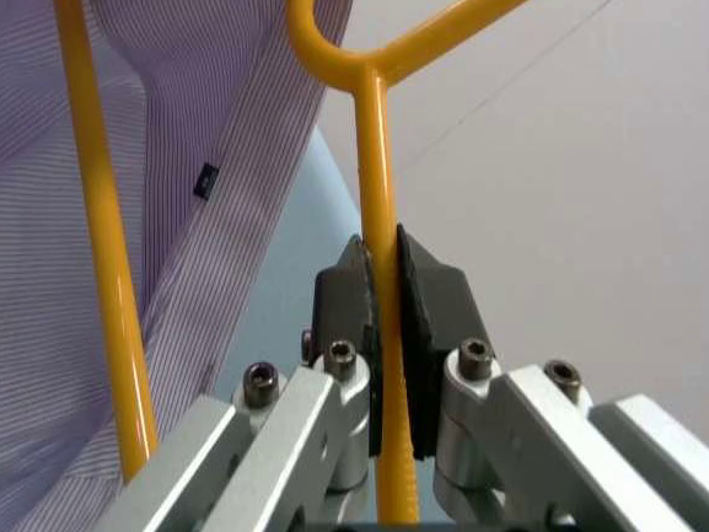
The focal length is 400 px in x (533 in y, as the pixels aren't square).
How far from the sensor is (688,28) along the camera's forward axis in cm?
61.2

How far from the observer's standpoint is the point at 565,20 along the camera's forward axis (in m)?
0.655

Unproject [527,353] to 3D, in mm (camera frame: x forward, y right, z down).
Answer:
(552, 237, 90)

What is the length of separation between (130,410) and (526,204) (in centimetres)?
58.6

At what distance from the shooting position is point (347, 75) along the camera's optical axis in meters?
0.146

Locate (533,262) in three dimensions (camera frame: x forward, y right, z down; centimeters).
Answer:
(57.7, 25.6, -0.4)

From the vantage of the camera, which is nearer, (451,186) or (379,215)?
(379,215)

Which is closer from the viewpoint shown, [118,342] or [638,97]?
[118,342]

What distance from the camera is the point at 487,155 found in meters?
0.631

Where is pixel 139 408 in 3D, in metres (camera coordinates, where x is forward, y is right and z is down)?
(0.128, -0.070, 0.035)

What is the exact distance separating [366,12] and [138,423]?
2.371ft

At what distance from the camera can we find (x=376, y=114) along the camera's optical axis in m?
0.141

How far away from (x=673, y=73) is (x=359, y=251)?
70.3cm

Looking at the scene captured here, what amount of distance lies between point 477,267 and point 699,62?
399 mm

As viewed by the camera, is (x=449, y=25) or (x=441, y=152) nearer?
(x=449, y=25)

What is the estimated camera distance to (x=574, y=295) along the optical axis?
0.557 m

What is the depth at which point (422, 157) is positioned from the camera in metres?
0.650

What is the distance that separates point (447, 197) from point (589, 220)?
0.655 feet

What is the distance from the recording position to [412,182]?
64.3 cm

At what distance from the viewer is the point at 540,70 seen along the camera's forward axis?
0.646 meters

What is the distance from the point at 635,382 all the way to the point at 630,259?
4.95 inches
